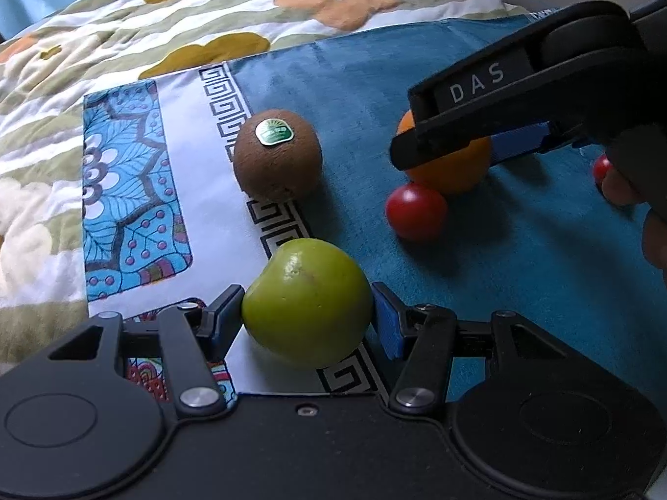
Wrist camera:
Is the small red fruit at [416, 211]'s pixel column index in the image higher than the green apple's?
Yes
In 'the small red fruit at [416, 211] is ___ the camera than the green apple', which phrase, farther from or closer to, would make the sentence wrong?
Closer to
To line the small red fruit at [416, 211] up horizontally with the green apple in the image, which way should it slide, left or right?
Left
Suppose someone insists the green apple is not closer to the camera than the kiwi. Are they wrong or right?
Wrong
